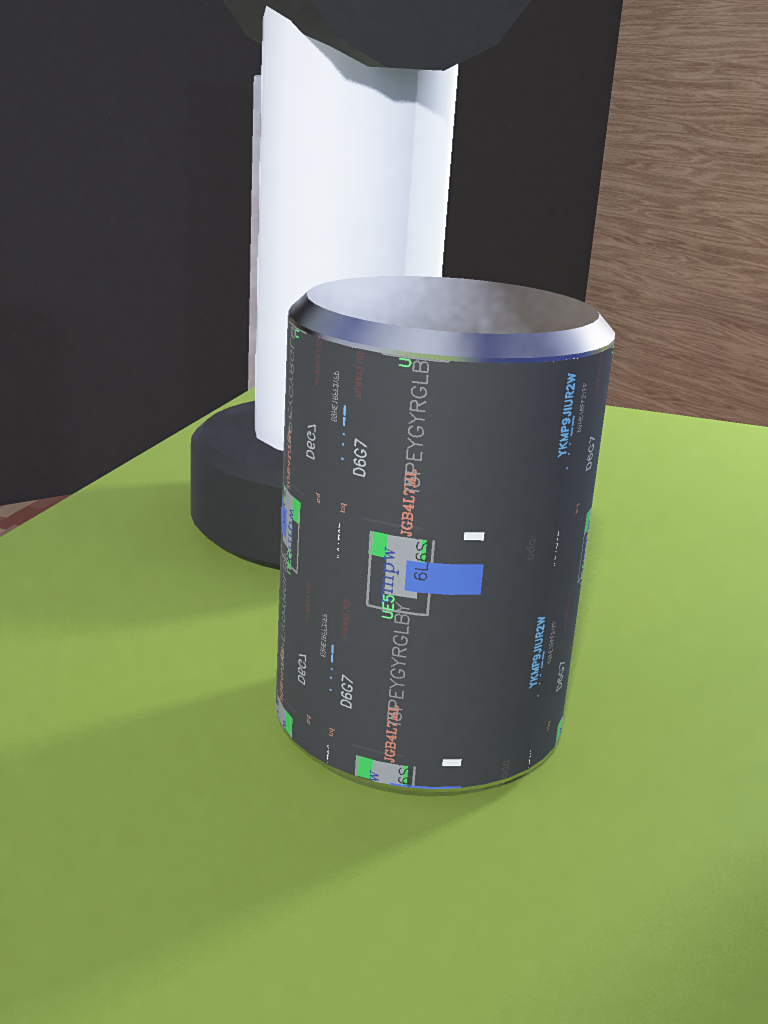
i need the depth for the point at (x=210, y=61)
=> 9.5 feet
How distant is the can seen at (x=434, y=525) from the point at (x=766, y=103)?
=> 11.3 feet
Work out how much farther the point at (x=714, y=318) lies from the camera than the can seen at (x=434, y=525) does.
=> 10.9 feet
In the actual world, the point at (x=501, y=217) is how far from the point at (x=368, y=210)?
=> 11.2 feet
